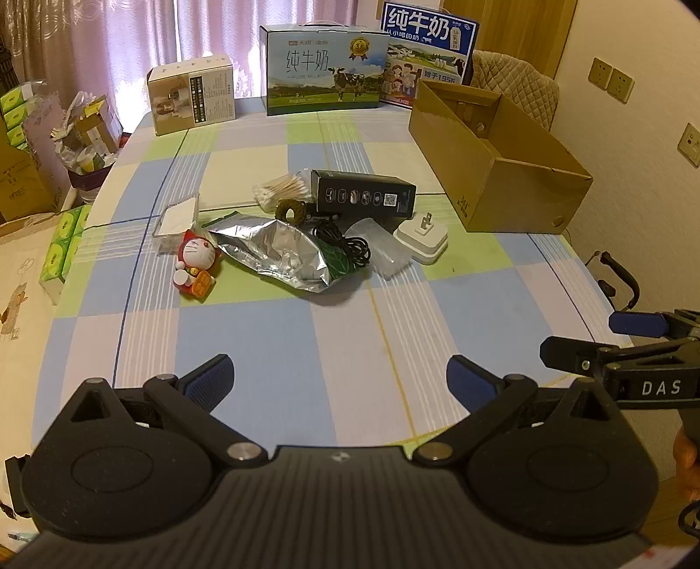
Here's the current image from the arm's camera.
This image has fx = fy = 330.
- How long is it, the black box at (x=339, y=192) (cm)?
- About 13.3 cm.
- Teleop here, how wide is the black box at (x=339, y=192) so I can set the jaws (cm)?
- About 5.3 cm.
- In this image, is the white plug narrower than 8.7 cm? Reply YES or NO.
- YES.
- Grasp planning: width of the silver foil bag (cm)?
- About 6.5 cm.
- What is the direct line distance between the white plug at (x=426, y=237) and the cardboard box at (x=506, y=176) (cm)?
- About 14.4 cm.
